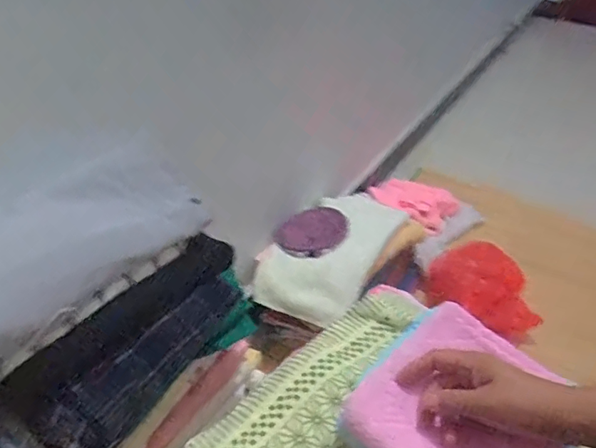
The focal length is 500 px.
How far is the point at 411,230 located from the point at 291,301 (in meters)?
0.318

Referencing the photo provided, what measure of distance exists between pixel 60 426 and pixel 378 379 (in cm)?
30.2

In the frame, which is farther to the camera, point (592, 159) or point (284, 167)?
point (284, 167)

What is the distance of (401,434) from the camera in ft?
1.465

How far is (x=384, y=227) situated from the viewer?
3.294ft

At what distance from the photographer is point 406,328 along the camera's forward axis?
597 millimetres

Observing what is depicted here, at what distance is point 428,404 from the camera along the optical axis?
44.2cm

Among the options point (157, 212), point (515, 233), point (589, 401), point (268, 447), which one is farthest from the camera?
point (515, 233)

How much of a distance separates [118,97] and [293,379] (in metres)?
0.630

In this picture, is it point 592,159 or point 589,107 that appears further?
point 592,159

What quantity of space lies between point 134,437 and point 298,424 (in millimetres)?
185

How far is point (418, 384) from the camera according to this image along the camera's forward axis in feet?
1.535

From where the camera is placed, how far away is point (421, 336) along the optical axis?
0.511 metres

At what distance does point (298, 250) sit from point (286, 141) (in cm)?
43.0

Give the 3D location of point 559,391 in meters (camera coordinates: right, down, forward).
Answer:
(0.215, 0.137, 0.414)

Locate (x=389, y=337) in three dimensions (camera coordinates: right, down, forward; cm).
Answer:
(11.0, 13.6, 60.4)

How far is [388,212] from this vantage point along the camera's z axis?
3.329 feet

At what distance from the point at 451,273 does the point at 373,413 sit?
0.625 m

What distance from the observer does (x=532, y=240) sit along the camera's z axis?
1.266 meters

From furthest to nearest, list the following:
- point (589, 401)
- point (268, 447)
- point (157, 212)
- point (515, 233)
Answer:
point (515, 233) > point (157, 212) > point (268, 447) > point (589, 401)

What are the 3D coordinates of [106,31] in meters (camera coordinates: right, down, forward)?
(-0.316, -0.317, 0.831)

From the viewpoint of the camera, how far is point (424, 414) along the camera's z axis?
1.451 feet

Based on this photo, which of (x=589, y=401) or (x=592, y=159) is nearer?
(x=589, y=401)
